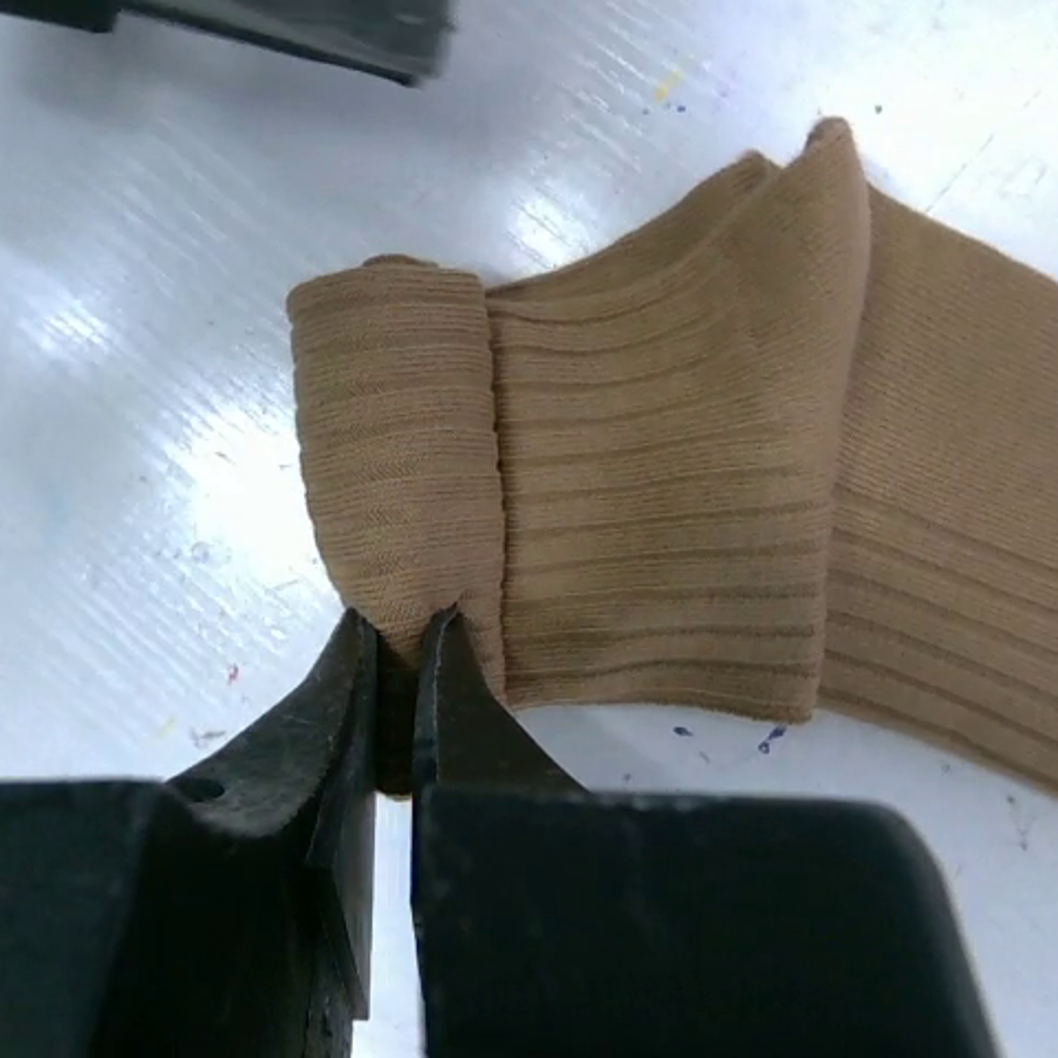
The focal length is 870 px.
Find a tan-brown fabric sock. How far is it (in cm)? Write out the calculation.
Location: (805, 435)
Edges: (682, 702), (775, 165)
Span in pixels = √((775 − 682)² + (702 − 165)²) = 545 px
Real span ≈ 9.0 cm
Depth = focal length × real span / span in pixels = 870 × 9.0 / 545 = 14.4 cm
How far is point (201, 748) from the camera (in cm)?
17.4
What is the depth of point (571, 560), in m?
0.15
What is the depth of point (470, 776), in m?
0.08
